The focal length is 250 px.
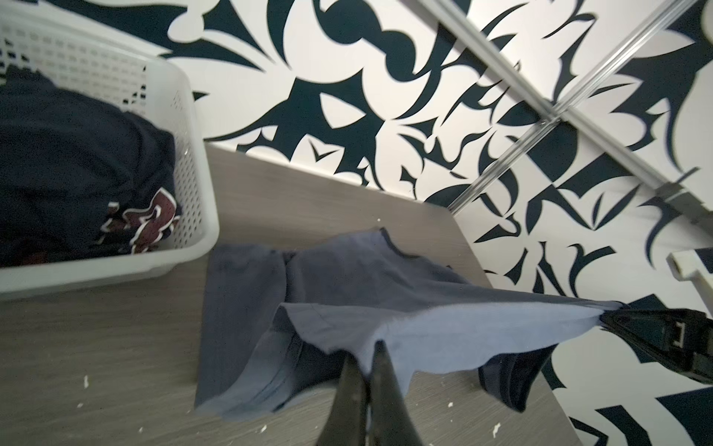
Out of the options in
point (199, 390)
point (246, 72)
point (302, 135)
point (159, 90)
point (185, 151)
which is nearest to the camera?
point (199, 390)

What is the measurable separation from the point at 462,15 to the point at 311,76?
0.307m

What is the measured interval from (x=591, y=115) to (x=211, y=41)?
3.057ft

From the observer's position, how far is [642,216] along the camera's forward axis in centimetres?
58.7

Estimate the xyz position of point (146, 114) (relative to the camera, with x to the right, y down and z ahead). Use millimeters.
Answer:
(-375, -160, 428)

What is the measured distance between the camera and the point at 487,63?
0.555 m

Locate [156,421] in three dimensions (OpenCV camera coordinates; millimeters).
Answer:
(-205, 191, 245)

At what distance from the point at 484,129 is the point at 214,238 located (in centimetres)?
75.1

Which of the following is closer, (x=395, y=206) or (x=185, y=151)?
(x=185, y=151)

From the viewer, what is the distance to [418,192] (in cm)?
86.7

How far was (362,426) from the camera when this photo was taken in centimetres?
6.1

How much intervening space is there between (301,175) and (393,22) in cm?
34.8

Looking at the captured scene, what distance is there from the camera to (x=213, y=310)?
0.324 metres

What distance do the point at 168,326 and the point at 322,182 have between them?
40.8 cm

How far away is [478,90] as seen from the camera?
0.636 m

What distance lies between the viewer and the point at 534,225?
763mm

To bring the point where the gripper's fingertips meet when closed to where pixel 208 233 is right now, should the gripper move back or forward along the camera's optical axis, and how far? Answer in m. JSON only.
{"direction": "forward", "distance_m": 0.182}

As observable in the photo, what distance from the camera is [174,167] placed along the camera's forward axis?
347 millimetres

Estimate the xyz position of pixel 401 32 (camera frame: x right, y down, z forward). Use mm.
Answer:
(74, -332, 486)

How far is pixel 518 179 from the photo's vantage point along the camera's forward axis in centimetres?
82.1

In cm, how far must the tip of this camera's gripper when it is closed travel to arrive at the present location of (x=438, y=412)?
43.1

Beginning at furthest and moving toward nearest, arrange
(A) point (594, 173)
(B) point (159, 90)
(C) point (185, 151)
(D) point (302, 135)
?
1. (A) point (594, 173)
2. (D) point (302, 135)
3. (B) point (159, 90)
4. (C) point (185, 151)

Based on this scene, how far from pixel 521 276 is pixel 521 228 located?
0.142 m

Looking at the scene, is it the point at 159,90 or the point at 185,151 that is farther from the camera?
the point at 159,90

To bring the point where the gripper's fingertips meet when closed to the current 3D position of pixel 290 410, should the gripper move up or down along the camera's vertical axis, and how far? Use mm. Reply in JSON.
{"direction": "down", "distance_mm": 177}

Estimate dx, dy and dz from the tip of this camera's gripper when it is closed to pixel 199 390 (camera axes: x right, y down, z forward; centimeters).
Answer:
(-17.9, 13.0, 17.8)
